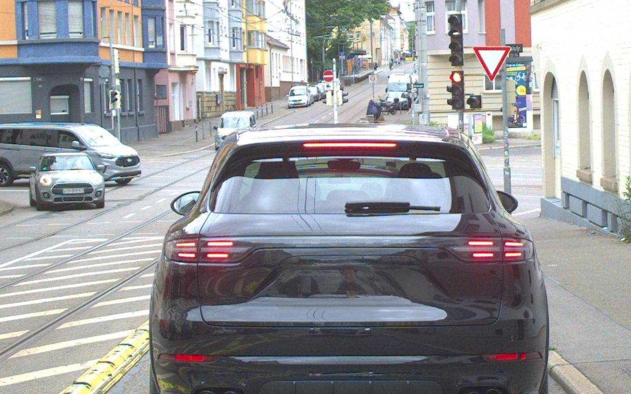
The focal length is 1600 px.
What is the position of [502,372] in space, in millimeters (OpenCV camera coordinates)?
(845, 792, 7239)

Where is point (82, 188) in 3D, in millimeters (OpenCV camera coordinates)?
(-5820, -218, 40245)

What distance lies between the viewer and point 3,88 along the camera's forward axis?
7627cm

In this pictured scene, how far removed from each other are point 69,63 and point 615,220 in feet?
171

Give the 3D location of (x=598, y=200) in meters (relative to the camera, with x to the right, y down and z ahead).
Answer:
(5.03, 0.06, 28.37)

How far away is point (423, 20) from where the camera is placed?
7335 cm

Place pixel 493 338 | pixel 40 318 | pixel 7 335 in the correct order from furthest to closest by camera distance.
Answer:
pixel 40 318
pixel 7 335
pixel 493 338

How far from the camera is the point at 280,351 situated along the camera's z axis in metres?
7.23

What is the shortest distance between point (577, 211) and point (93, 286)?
14.2 meters

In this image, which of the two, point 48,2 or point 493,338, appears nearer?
point 493,338

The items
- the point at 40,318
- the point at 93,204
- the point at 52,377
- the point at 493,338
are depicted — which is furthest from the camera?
the point at 93,204

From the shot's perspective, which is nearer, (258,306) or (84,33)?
(258,306)

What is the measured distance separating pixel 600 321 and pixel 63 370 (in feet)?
15.9

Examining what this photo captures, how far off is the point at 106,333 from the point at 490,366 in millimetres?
6884

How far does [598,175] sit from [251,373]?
840 inches

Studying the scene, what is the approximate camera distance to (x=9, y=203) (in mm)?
42199

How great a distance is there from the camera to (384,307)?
726 centimetres

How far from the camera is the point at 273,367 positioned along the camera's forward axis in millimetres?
7287

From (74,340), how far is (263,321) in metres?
6.43

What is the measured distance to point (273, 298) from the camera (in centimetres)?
727

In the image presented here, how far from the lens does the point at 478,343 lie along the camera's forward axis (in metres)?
7.27

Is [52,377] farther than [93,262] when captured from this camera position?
No

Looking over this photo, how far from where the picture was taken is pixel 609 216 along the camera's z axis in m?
27.0
